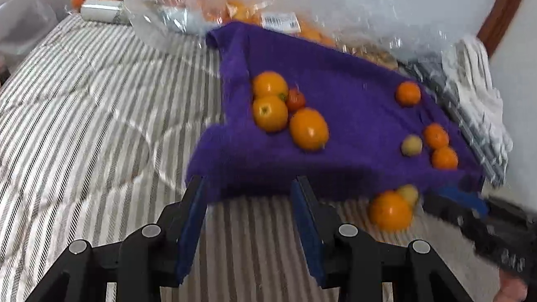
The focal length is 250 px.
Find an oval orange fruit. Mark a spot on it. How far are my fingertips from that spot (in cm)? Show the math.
Where the fingertips would meet: pixel (250, 183), depth ≈ 13.1 cm
Oval orange fruit: pixel (270, 110), depth ≈ 19.6 cm
Forward = object depth − fingertip depth = 19.6 − 13.1 = 6.5 cm
Right of the fingertips ≈ 1.6 cm
Down from the fingertips ≈ -4.1 cm
Distance = √(forward² + right² + down²) = √(6.5² + 1.6² + (-4.1)²) = 7.8 cm
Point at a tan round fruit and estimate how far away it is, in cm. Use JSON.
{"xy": [412, 145], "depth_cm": 24.1}
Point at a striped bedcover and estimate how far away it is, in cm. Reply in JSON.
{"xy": [83, 147], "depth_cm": 15.3}
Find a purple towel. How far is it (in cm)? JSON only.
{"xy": [352, 91], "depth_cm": 32.0}
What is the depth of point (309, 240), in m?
0.081
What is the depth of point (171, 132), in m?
0.190
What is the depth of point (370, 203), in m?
0.186
